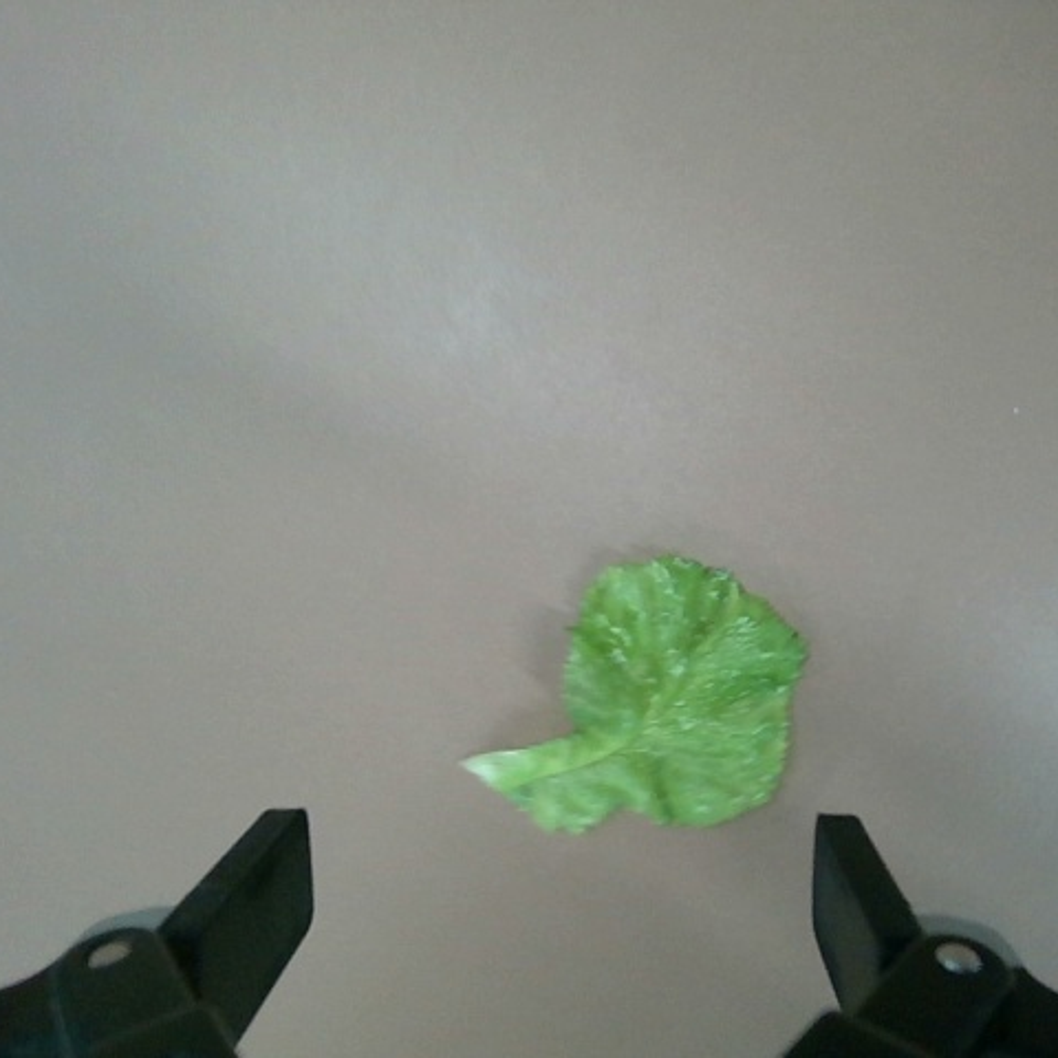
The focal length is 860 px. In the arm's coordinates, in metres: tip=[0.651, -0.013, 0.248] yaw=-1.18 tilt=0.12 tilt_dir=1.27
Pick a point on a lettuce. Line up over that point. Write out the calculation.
Lettuce: at (684, 666)
Where the gripper would land: (643, 664)
Offset right in the picture ≈ 0.019 m
Offset up in the picture ≈ -0.001 m
Picture right, in the arm's axes = (cos(yaw), sin(yaw)) = (cos(-1.18), sin(-1.18)) = (0.381, -0.925)
Picture up, in the arm's axes = (-sin(yaw), cos(yaw)) = (0.925, 0.381)
Move = offset right * picture right + offset up * picture up = 0.019 * (0.381, -0.925) + (-0.001) * (0.925, 0.381) = (0.006, -0.018) m
Target = tip + move = (0.651, -0.013) + (0.006, -0.018) = (0.657, -0.031) m
Length of the move = sqrt(0.006^2 + (-0.018)^2) = 0.019 m
Lined up before moving (within 0.02 m)? 0.019 < 0.02, so yes
